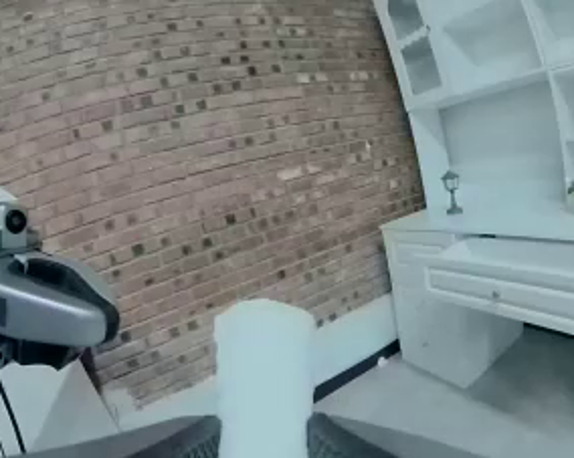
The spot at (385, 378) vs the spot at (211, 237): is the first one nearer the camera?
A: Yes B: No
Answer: B
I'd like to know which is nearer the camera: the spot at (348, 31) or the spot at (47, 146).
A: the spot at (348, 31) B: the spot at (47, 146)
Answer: B
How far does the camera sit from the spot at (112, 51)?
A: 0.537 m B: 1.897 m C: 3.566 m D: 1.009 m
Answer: D
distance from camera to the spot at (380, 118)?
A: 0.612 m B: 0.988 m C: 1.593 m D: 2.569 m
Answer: C
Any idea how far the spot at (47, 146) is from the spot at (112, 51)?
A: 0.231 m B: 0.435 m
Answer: B
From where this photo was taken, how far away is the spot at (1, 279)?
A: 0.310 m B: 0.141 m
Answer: B
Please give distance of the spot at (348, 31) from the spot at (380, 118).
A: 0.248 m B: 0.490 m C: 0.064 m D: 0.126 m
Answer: B
